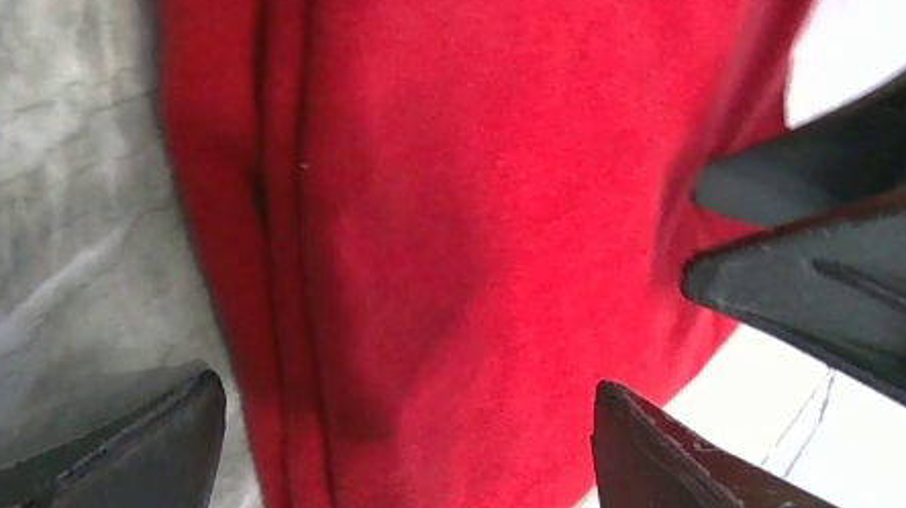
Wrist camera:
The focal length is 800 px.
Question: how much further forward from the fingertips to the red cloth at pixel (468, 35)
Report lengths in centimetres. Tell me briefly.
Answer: 5.1 centimeters.

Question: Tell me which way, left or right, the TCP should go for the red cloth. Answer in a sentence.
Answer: I'm going with right.

